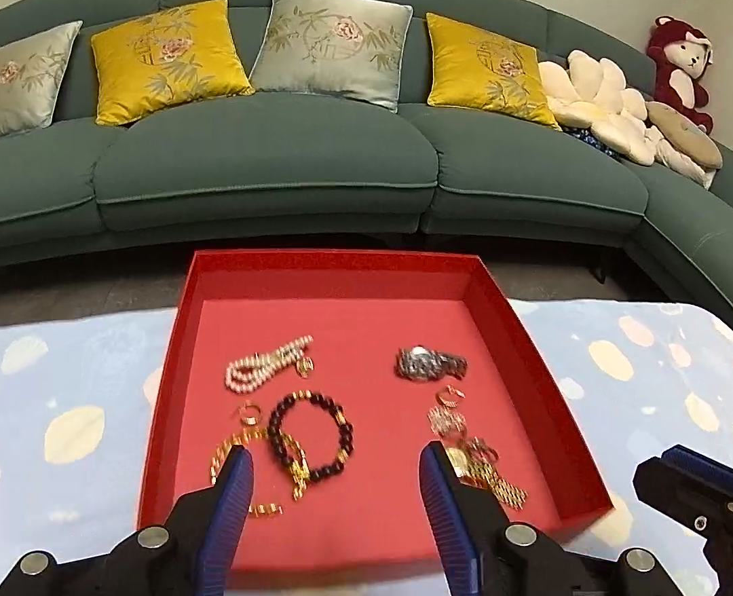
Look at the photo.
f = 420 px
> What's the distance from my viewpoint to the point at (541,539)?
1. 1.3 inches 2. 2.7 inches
2
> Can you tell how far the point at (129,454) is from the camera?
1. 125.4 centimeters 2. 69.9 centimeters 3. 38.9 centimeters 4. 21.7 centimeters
4
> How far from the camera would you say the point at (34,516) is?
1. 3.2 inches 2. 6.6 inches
2
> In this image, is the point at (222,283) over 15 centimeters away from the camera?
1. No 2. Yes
2
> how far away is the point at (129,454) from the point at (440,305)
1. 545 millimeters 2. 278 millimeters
2
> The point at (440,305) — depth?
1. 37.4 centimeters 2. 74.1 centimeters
1
